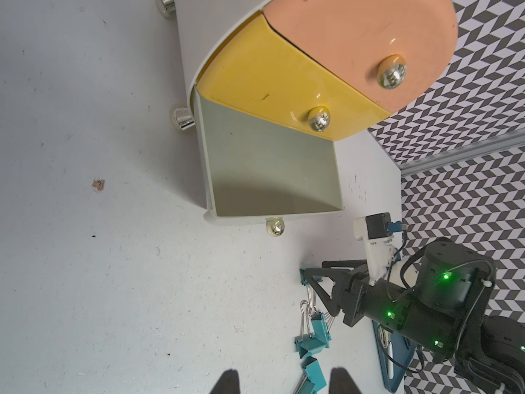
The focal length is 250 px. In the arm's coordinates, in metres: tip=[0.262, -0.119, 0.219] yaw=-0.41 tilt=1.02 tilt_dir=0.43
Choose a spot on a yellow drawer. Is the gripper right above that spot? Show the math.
Yellow drawer: at (262, 78)
Spot straight below the gripper: (110, 326)
Error right in the image: about 0.044 m
Error up in the image: about 0.183 m
Image right, in the arm's axes = (cos(yaw), sin(yaw)) = (cos(-0.41), sin(-0.41)) = (0.917, -0.399)
Image up, in the arm's axes = (-sin(yaw), cos(yaw)) = (0.399, 0.917)
Move = error right * image right + error up * image up = 0.044 * (0.917, -0.399) + 0.183 * (0.399, 0.917) = (0.113, 0.150) m
Target = tip + move = (0.262, -0.119) + (0.113, 0.150) = (0.375, 0.031) m
Length of the move = sqrt(0.113^2 + 0.150^2) = 0.188 m
Lined up (within 0.02 m)? 0.188 >= 0.02, so no
